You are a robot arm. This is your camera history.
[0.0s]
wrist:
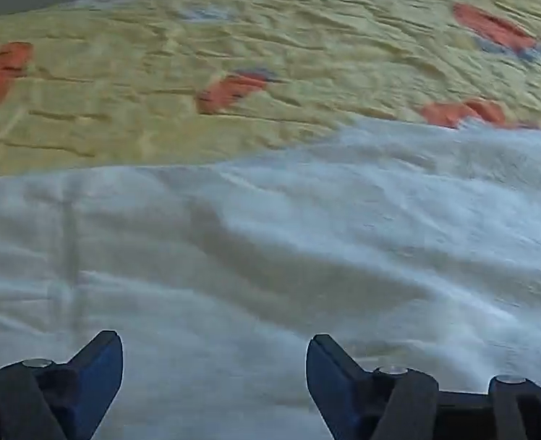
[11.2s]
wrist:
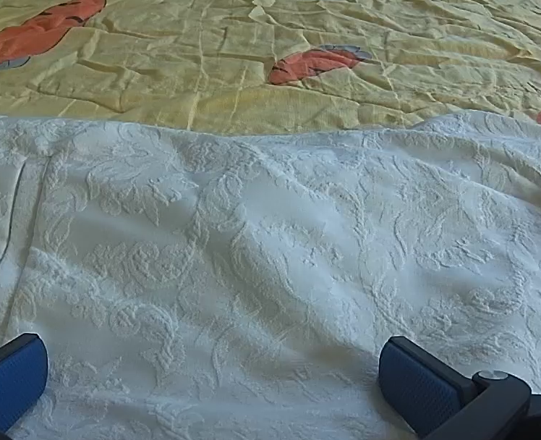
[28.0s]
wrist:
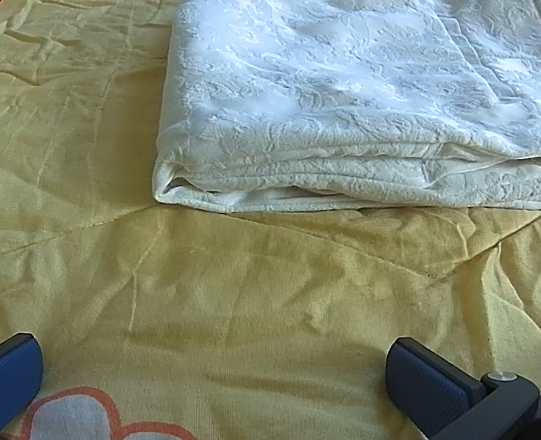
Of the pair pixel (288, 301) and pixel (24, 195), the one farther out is pixel (24, 195).
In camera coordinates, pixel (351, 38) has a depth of 28.8 cm.
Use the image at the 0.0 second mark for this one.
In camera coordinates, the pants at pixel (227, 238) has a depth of 25.4 cm.
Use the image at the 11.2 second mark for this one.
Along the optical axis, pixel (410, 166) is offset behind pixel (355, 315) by 4.9 cm.
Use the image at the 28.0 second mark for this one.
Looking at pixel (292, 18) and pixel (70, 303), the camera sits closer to pixel (70, 303).
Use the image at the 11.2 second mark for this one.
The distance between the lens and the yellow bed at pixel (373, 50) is 38.8 cm.
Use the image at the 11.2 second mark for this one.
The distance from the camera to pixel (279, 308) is 16.0 cm.
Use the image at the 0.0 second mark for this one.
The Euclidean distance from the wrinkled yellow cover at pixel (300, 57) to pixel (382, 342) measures 35.3 cm.
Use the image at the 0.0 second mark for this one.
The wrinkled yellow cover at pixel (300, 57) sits 49.8 cm from the camera.
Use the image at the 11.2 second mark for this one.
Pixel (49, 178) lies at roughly 19.0 cm from the camera.
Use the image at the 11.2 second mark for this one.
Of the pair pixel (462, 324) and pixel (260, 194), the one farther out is pixel (260, 194).
